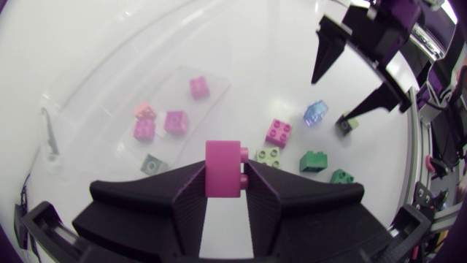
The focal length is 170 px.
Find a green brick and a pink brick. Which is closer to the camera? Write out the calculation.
Green brick: pixel (314, 161), depth ≈ 18.8 cm
Pink brick: pixel (278, 135), depth ≈ 22.6 cm
Depths: 18.8 < 22.6
Answer: green brick
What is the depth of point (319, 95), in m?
0.276
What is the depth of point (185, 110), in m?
0.289
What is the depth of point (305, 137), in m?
0.238
